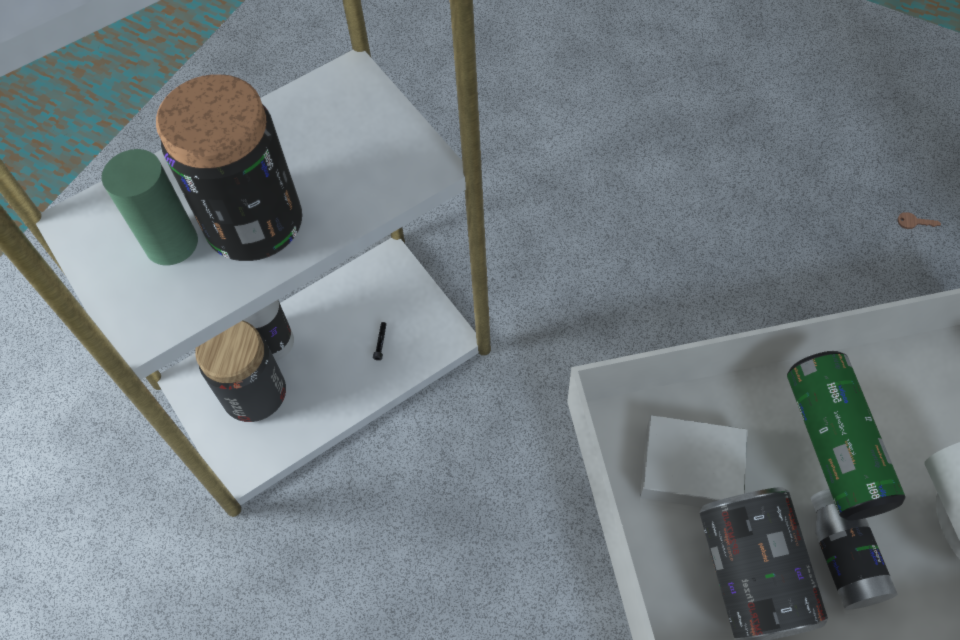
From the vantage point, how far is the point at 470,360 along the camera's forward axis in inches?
36.85

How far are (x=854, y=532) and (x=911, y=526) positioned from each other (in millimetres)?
81

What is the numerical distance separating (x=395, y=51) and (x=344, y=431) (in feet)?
1.60

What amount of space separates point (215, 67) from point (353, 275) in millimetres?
352

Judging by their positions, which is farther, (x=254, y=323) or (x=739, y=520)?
(x=254, y=323)

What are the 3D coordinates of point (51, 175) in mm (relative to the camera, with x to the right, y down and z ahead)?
(-904, -305, 2034)

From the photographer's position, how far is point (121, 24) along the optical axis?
224.2 cm

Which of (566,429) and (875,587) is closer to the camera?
(875,587)

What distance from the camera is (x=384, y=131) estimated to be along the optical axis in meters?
0.72

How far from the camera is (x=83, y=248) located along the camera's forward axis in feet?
2.21

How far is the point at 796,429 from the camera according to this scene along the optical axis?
0.89m

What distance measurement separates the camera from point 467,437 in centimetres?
89.7

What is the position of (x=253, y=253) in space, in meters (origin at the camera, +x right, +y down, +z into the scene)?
(-0.153, -0.045, 0.651)

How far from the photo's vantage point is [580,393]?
2.734 feet

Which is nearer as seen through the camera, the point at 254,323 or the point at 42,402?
the point at 254,323

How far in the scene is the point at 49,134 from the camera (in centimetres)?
208.8

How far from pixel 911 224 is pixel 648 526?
0.43m
